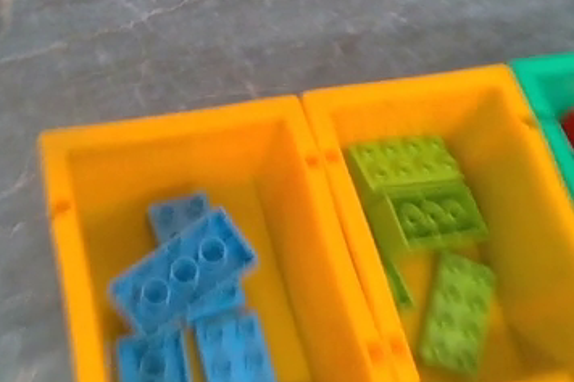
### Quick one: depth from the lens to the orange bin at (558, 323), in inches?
About 12.7in

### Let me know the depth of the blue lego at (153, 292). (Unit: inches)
About 11.2in

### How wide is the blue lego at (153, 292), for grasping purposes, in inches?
About 1.2in

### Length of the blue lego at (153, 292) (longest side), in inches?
About 2.6in

